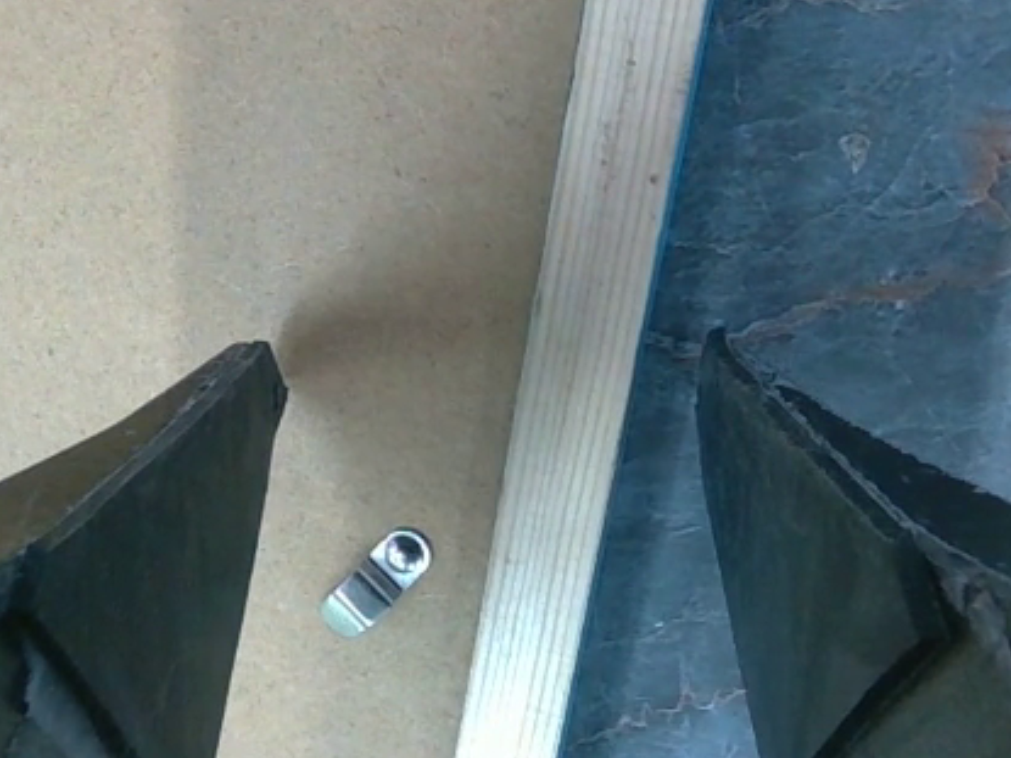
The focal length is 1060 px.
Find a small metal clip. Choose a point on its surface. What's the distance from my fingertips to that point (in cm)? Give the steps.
Where the fingertips would meet: pixel (482, 364), depth ≈ 15.0 cm
Small metal clip: pixel (388, 571), depth ≈ 16.2 cm
Forward = object depth − fingertip depth = 16.2 − 15.0 = 1.2 cm
Right of the fingertips ≈ -1.5 cm
Down from the fingertips ≈ 3.4 cm
Straight-line distance = √(forward² + right² + down²) = √(1.2² + (-1.5)² + 3.4²) = 3.9 cm
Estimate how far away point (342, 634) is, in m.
0.17
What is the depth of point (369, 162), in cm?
15.4
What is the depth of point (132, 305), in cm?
16.4
